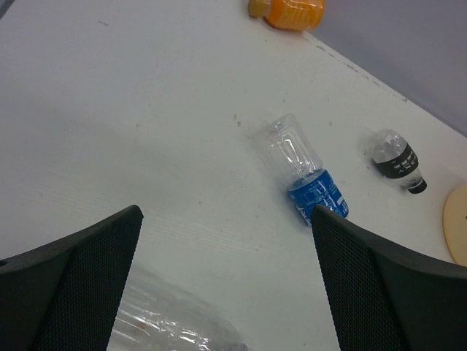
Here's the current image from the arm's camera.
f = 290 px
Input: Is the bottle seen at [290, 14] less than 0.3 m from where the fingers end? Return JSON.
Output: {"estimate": false}
